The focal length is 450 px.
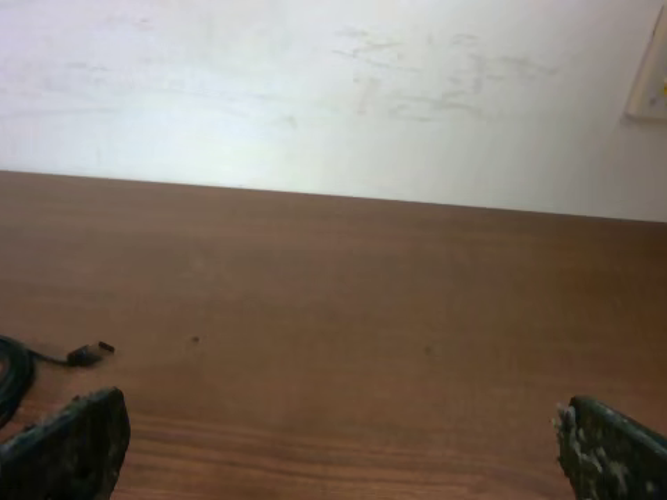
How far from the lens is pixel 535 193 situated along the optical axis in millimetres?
606

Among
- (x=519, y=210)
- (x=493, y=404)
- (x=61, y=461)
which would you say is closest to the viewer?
(x=61, y=461)

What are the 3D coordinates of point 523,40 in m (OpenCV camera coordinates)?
(0.220, -0.243, 0.512)

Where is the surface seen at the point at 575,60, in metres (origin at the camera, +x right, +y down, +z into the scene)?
(0.286, -0.224, 0.518)

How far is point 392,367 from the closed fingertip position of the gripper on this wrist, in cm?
25.8

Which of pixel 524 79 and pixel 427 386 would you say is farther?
pixel 524 79

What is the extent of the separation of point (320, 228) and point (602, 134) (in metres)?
0.38

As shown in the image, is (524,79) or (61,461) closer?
(61,461)

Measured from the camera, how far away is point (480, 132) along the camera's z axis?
0.57 metres

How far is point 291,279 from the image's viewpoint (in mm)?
442

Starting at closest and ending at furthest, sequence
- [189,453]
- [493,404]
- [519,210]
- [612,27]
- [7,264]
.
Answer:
[189,453] < [493,404] < [7,264] < [612,27] < [519,210]

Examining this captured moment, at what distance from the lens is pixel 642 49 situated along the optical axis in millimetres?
506

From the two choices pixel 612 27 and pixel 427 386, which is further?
pixel 612 27

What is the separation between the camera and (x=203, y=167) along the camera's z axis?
622 millimetres

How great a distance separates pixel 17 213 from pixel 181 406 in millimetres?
380

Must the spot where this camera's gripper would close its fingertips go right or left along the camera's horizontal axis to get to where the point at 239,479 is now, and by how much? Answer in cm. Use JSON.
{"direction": "left", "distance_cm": 5.7}

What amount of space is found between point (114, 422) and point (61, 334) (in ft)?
1.05

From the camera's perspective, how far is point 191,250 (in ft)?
1.58

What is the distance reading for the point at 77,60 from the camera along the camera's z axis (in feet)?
1.84

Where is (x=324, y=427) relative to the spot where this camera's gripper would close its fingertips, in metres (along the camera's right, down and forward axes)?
(-0.009, 0.081, 0.199)

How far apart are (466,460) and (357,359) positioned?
108 millimetres

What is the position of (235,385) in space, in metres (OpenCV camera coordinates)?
(-0.069, 0.096, 0.321)

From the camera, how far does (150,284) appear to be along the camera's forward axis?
0.42 m

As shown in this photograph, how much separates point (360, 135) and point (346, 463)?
41.9cm

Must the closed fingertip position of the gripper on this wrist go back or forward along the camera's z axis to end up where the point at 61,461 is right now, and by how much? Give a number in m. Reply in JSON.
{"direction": "back", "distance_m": 0.020}

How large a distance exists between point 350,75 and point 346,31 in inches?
1.95

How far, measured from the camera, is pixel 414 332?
0.38 metres
